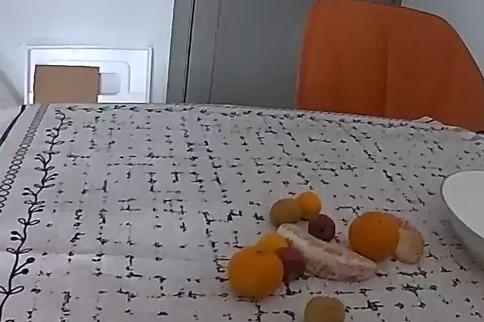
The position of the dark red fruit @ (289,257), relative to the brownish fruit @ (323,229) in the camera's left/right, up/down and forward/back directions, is 3.5cm left, 1.9cm down and 4.8cm back.
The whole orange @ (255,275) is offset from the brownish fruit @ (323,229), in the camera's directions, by 6.3cm left, 2.9cm down and 7.6cm back.
